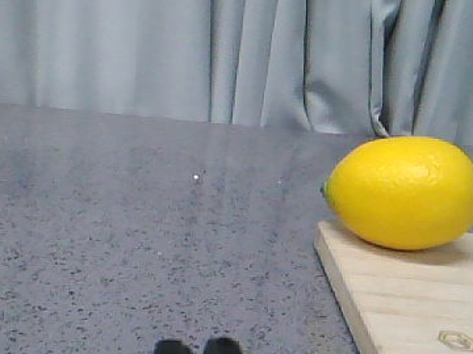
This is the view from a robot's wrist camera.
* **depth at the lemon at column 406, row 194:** 35.6 cm
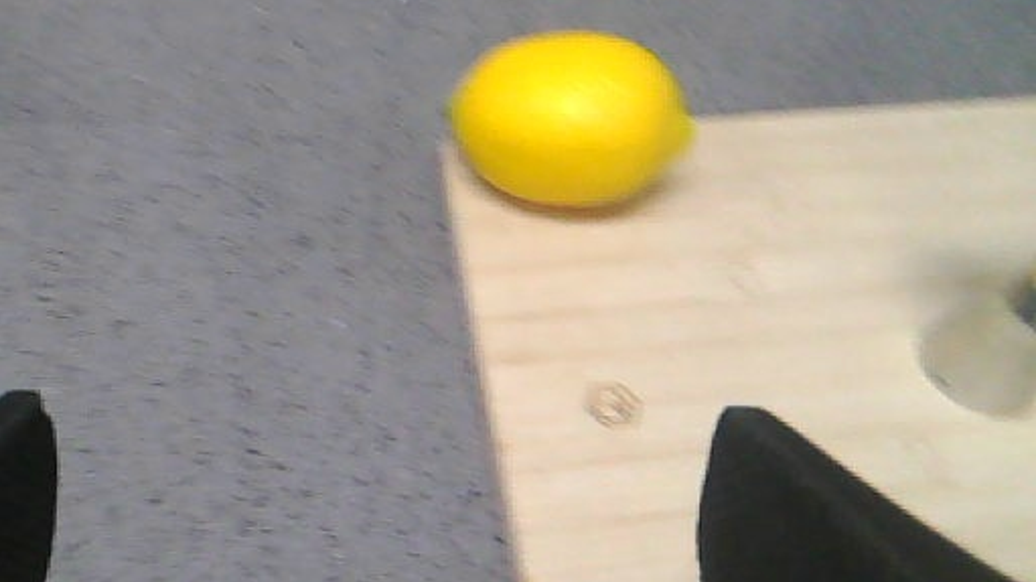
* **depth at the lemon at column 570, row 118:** 35.1 cm
